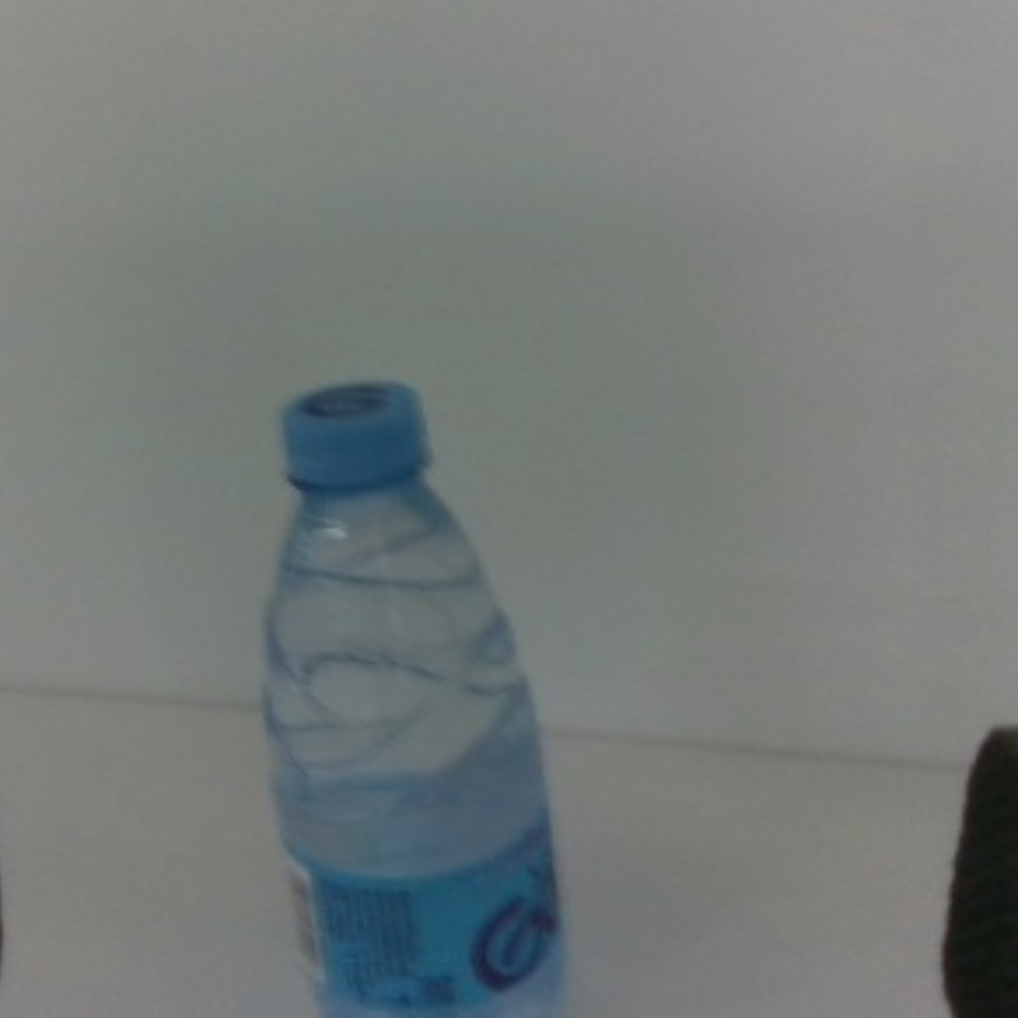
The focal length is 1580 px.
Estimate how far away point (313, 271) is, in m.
0.494
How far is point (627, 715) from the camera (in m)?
0.518
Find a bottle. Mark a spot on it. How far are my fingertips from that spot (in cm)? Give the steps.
Where the fingertips would meet: at (479, 846), depth ≈ 11.9 cm
Bottle: at (411, 743), depth ≈ 35.7 cm
Forward = object depth - fingertip depth = 35.7 - 11.9 = 23.8 cm
Right of the fingertips ≈ -0.2 cm
Down from the fingertips ≈ 4.0 cm
Total distance = √(forward² + right² + down²) = √(23.8² + (-0.2)² + 4.0²) = 24.1 cm
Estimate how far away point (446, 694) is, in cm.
35.8
